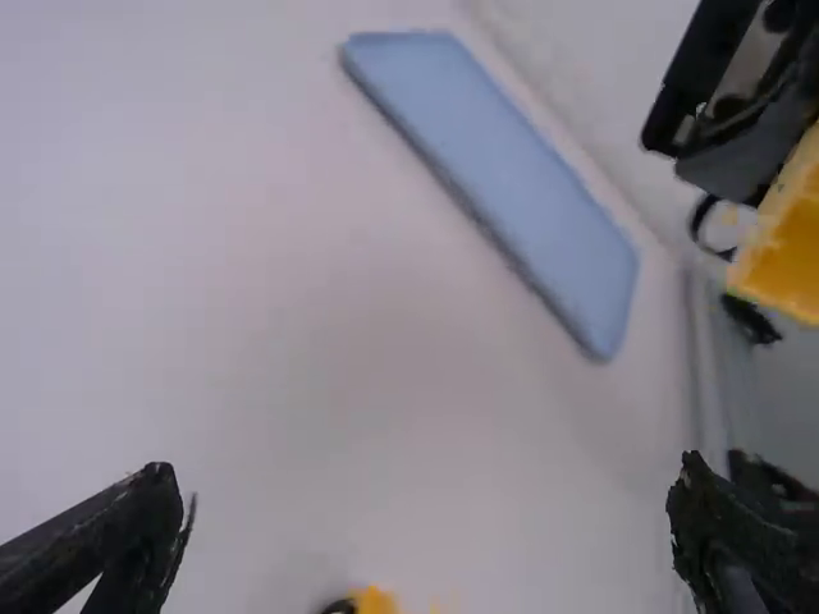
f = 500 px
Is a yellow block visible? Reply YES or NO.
YES.
